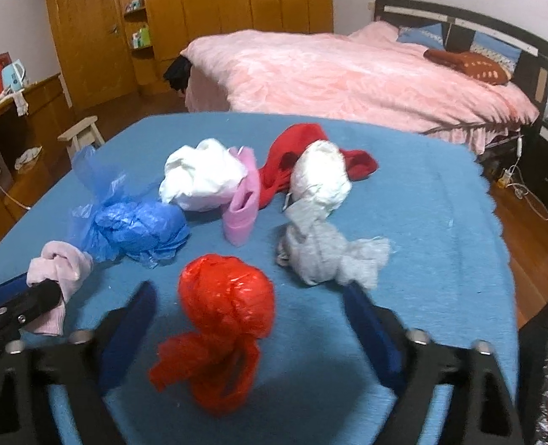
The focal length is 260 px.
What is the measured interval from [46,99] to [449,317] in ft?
7.142

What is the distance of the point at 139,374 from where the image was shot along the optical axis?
12.4 cm

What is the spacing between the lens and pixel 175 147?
1.073ft

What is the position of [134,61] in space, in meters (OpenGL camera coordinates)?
(-1.591, 1.902, -2.264)

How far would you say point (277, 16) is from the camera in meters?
2.365

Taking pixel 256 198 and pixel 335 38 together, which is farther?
pixel 335 38

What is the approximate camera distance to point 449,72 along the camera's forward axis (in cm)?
80.8

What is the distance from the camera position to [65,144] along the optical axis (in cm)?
123.7

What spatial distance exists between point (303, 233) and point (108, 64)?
360.8cm

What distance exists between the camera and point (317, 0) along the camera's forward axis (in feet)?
7.688

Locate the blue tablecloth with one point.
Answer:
(426, 210)

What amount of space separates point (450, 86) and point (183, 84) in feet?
5.065

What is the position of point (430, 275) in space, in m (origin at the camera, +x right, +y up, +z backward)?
(0.122, -0.041, -0.171)

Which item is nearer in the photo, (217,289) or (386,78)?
(217,289)

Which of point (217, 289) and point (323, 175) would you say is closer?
point (217, 289)

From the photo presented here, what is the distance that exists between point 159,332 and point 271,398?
3.28 inches

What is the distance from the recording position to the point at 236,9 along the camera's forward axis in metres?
2.144

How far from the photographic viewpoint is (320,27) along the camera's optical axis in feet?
8.621
